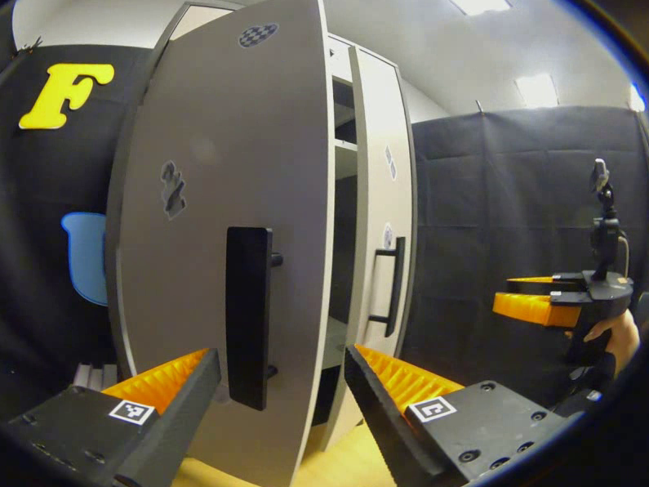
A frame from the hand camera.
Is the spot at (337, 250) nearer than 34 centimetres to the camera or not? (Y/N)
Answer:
N
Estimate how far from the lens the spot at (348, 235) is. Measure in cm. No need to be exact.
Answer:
Approximately 68 centimetres.
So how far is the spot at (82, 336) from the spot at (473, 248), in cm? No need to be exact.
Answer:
Roughly 125 centimetres in a straight line.
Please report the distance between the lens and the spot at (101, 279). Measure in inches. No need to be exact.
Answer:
Somewhere near 21 inches.
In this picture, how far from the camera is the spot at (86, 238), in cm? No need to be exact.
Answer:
The depth is 50 centimetres.
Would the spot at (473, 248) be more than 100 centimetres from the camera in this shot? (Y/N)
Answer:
N
